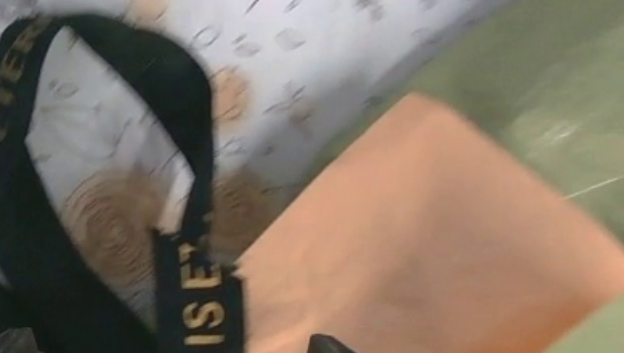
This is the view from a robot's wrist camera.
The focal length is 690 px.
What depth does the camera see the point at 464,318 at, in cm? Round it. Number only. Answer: 22
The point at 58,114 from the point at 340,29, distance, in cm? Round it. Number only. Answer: 10
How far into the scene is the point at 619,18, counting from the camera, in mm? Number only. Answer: 248
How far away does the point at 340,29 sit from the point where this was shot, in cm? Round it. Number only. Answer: 25
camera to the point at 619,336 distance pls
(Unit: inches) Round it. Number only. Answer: 7
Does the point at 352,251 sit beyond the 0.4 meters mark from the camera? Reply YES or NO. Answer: NO
